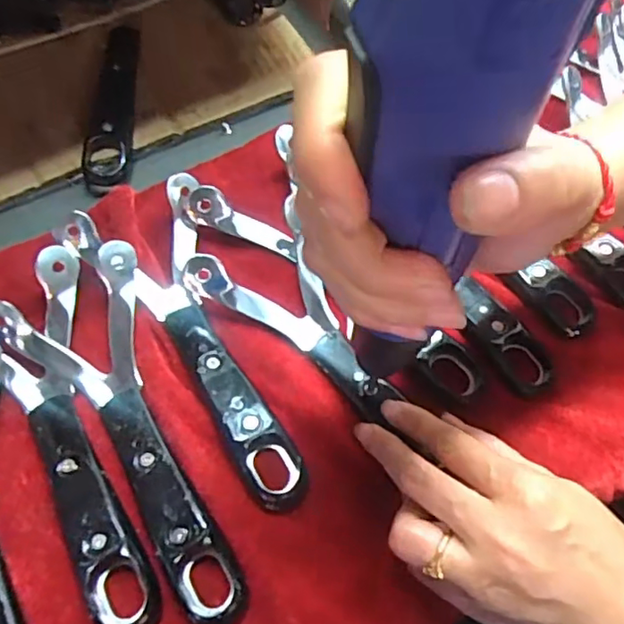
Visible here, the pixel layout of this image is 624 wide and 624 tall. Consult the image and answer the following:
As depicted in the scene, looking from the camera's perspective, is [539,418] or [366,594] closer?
[366,594]

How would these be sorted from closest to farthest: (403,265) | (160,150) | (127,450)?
(403,265) → (127,450) → (160,150)

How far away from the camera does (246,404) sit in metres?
0.305

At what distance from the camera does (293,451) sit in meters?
0.299

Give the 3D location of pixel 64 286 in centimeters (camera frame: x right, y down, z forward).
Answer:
(-14.0, -1.4, 33.0)

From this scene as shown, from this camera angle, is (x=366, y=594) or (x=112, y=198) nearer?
(x=366, y=594)

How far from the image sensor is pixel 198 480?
294 mm

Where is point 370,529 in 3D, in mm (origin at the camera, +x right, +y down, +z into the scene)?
(29, 107, 286)

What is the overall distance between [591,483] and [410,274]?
0.214 meters

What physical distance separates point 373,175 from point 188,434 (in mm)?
203

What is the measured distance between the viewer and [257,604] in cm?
26.9

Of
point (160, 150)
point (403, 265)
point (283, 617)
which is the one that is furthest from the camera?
point (160, 150)

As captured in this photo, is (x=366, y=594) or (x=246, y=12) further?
(x=246, y=12)

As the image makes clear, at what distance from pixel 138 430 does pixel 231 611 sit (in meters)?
0.100

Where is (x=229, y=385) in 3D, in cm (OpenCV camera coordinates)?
(-4.4, 3.9, 31.0)

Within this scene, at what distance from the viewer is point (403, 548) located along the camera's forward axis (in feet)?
0.811

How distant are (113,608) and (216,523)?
0.058 metres

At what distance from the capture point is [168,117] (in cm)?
41.8

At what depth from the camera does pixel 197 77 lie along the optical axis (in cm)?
43.4

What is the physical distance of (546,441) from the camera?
31.2 cm

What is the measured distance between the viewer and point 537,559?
236 millimetres

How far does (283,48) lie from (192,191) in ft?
0.537

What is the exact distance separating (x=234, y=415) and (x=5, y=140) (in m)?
0.266
